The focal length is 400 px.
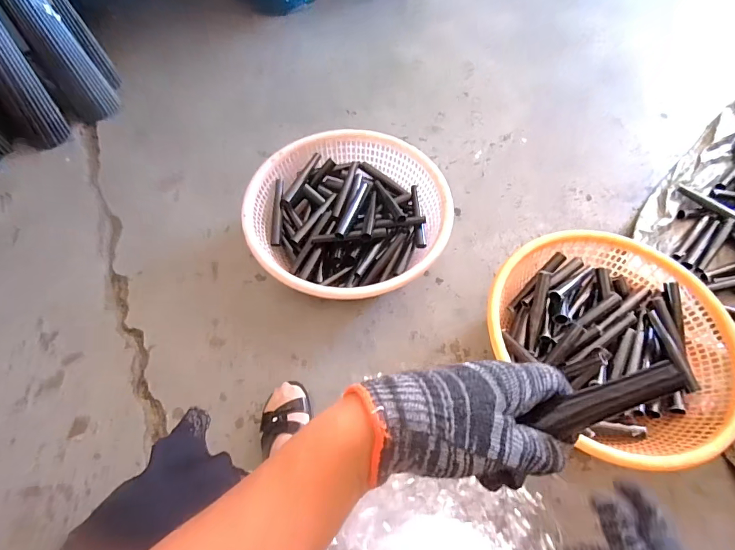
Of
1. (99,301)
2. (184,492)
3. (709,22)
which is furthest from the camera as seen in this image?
(709,22)

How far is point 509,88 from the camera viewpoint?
1206mm

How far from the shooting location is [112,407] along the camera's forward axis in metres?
0.710

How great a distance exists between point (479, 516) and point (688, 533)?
345mm

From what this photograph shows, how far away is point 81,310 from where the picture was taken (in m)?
0.801

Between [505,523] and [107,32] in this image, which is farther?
[107,32]

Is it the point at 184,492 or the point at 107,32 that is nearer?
the point at 184,492

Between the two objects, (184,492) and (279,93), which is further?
(279,93)

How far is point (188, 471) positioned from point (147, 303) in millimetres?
630

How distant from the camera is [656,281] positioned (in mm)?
765

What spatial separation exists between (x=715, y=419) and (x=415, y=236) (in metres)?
0.575

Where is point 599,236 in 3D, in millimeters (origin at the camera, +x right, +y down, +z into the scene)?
(441, -73, 766)

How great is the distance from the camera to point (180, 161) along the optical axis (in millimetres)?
991

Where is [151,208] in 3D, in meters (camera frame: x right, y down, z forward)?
(-0.503, -0.154, 0.937)

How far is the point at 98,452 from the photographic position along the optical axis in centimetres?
68.4

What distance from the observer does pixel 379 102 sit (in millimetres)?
1122

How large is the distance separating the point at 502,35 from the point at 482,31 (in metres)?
0.071

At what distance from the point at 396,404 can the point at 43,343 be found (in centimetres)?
84.0

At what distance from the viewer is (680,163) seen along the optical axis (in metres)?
0.999

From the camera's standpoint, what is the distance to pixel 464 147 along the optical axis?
103.7 centimetres

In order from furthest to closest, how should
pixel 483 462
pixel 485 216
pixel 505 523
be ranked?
pixel 485 216 → pixel 505 523 → pixel 483 462

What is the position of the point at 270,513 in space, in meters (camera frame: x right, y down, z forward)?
(-0.045, 0.111, 0.188)

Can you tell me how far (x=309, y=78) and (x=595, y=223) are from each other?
87.3 centimetres
